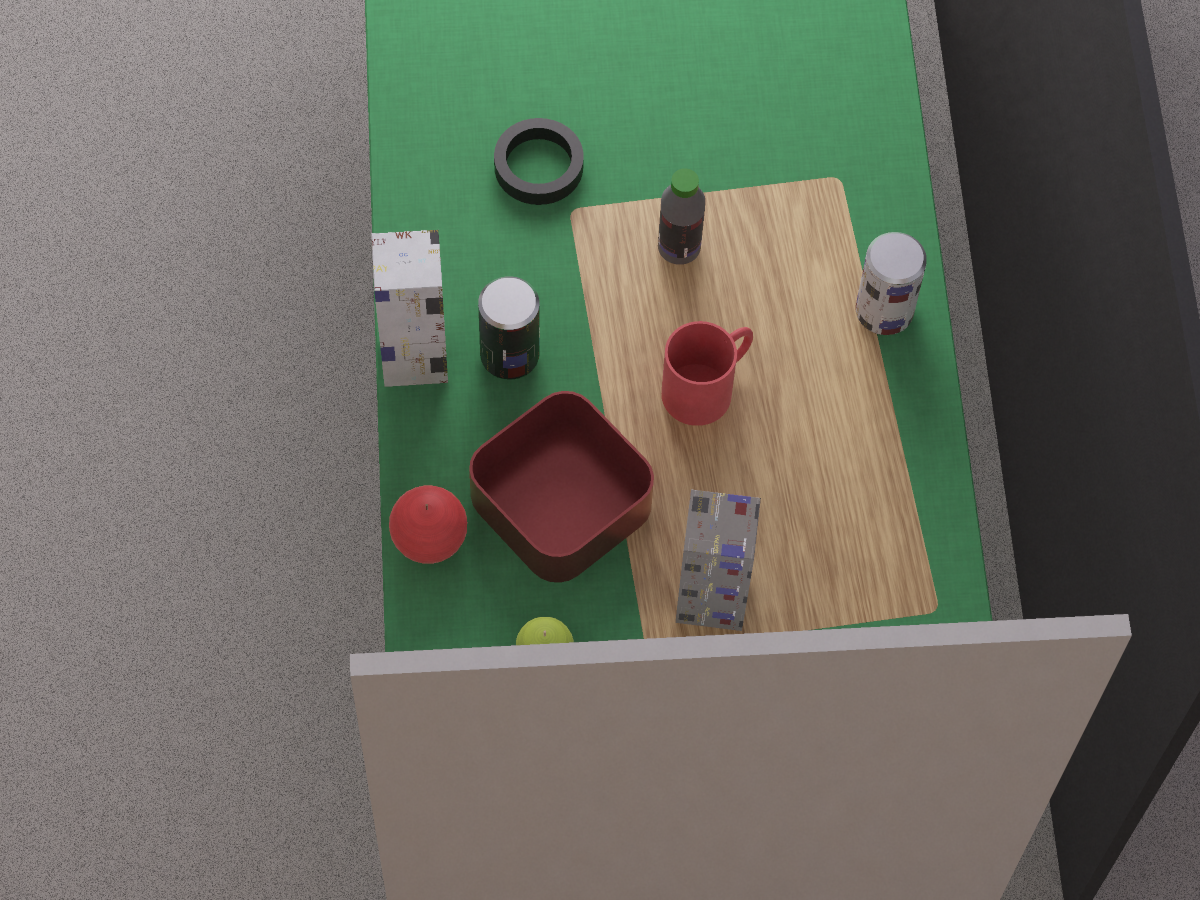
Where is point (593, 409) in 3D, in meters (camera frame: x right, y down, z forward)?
(-0.007, -0.044, 2.962)

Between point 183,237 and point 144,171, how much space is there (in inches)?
5.24

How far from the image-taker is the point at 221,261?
4.080 metres

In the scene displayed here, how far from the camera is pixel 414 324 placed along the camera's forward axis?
9.588ft

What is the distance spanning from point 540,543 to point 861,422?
1.261 feet

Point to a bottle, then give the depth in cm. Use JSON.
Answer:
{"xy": [681, 218], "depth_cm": 303.2}

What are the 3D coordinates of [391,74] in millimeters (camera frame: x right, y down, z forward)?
(-245, -441, 3229)

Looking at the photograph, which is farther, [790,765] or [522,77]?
[522,77]

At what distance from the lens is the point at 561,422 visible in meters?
3.024

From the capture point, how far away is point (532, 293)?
2.959m

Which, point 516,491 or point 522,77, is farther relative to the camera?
point 522,77

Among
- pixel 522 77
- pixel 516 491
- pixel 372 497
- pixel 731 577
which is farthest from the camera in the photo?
pixel 372 497

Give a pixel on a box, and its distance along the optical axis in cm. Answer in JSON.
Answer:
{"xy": [410, 307], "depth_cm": 288.9}

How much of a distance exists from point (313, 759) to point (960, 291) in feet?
3.895

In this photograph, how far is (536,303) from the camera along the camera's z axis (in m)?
2.955

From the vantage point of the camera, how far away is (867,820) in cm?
275.0

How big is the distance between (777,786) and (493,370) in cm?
63.9

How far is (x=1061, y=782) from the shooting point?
3643 mm

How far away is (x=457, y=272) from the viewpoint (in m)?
3.110
